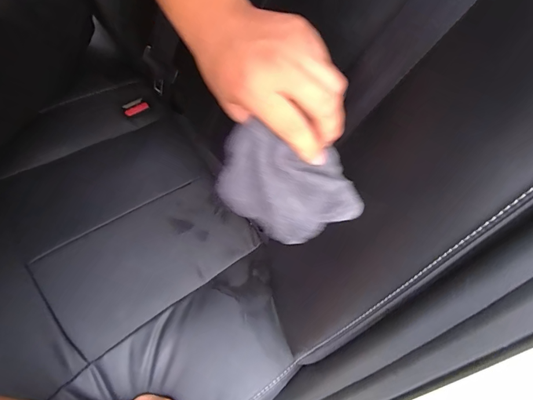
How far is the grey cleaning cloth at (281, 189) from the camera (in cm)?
28.8
